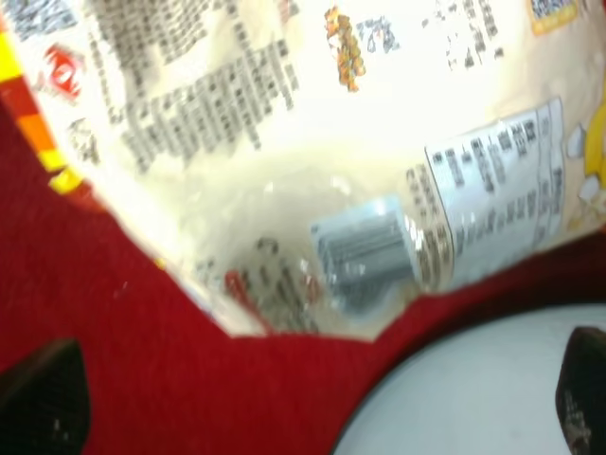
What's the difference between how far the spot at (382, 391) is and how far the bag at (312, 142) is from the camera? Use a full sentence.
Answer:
Along the optical axis, the spot at (382, 391) is offset behind the bag at (312, 142) by 7 cm.
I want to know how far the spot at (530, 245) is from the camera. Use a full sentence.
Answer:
The estimated depth of the spot at (530, 245) from the camera is 18 cm.
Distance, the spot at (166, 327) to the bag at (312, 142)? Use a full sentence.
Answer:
The actual distance between the spot at (166, 327) and the bag at (312, 142) is close to 13 cm.
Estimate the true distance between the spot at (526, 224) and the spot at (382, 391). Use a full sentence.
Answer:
The actual distance between the spot at (526, 224) and the spot at (382, 391) is close to 10 cm.
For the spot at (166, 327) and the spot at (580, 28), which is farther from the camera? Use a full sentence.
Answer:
Between the spot at (166, 327) and the spot at (580, 28), the greater distance from the camera belongs to the spot at (166, 327).
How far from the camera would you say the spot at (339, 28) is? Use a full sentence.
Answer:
From where the picture was taken, the spot at (339, 28) is about 16 cm away.
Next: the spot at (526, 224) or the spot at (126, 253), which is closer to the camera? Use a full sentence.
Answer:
When the spot at (526, 224) and the spot at (126, 253) are compared by distance to the camera, the closer is the spot at (526, 224).
